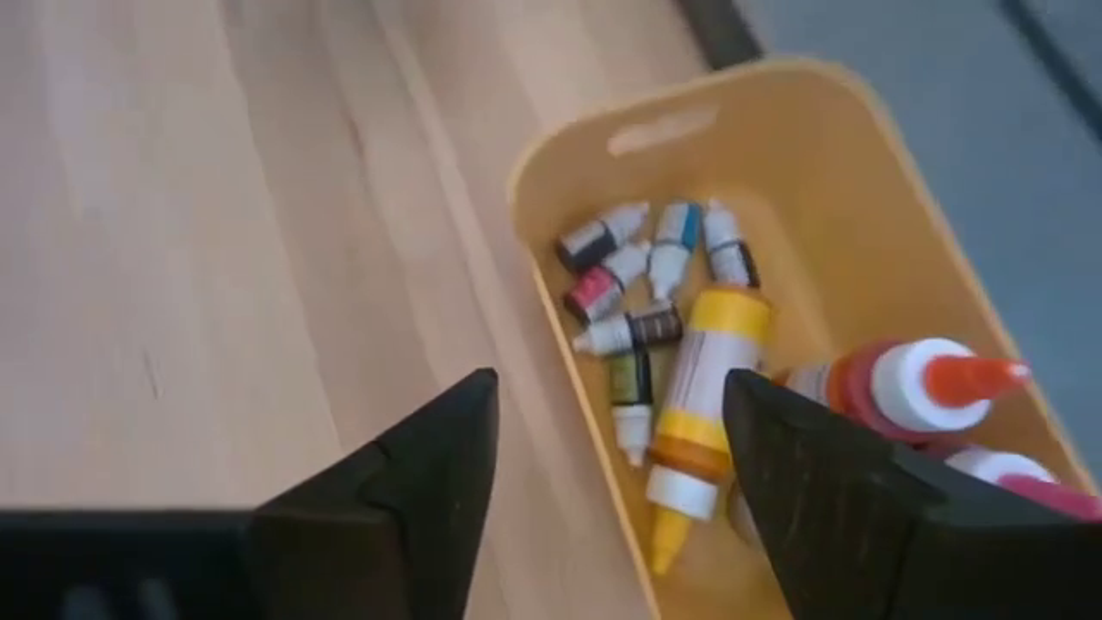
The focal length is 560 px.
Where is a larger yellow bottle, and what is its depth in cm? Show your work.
Position in the image: (732, 312)
Endpoints: (660, 574), (736, 286)
Apparent span = sqrt((736 - 660)^2 + (574 - 286)^2) = 298 px
Physical span: about 12.0 cm
Depth = focal length * physical span / apparent span = 560 * 12.0 / 298 = 22.6 cm
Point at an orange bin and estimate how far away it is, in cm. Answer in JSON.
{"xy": [770, 138], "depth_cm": 24.0}
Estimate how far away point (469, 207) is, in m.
0.280
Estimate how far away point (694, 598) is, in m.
0.233
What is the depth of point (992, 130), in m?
0.296
